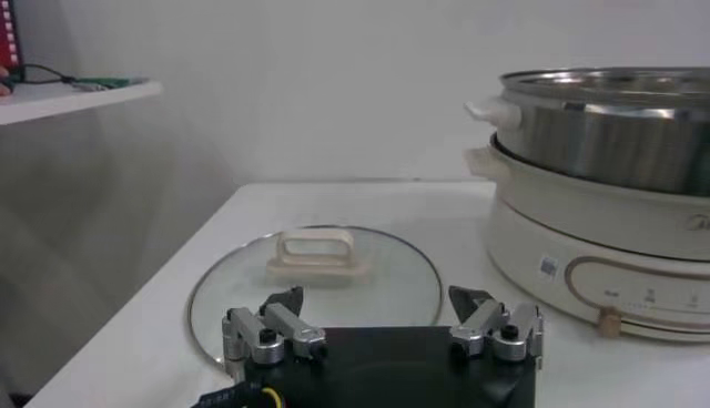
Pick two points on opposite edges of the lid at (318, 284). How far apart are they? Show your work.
Actual size ≈ 28.6 cm
Edge pixels: (187, 309), (431, 264)
Apparent size = √((431 - 187)² + (309 - 264)²) = 248 px
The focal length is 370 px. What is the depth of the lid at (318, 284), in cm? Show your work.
Depth = focal length × actual size / apparent size = 370 × 28.6 / 248 = 42.7 cm
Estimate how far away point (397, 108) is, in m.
0.682
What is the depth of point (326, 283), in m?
0.428
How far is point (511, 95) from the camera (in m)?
0.361
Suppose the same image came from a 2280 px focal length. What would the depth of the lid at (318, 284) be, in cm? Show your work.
Depth = focal length × actual size / apparent size = 2280 × 28.6 / 248 = 262.9 cm
